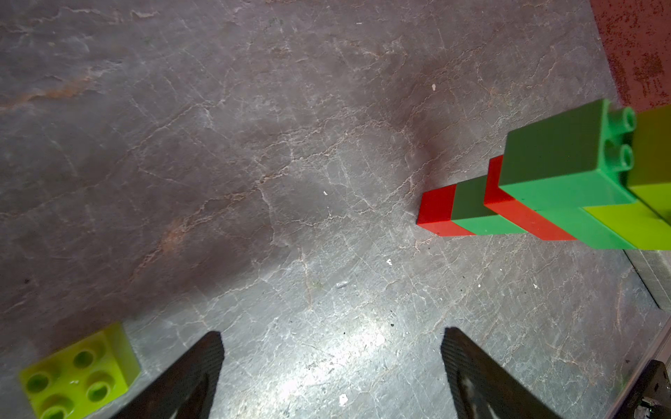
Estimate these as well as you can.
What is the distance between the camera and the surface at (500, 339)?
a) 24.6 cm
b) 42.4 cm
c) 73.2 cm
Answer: a
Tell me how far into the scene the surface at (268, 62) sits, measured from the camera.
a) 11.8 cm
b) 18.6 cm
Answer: b
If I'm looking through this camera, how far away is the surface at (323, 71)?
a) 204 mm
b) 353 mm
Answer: a
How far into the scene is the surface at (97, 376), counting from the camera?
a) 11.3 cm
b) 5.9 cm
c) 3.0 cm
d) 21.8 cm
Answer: a
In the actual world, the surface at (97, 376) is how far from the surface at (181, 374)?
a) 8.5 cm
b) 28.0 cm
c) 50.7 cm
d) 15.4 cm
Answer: a
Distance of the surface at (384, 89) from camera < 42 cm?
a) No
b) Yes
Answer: b
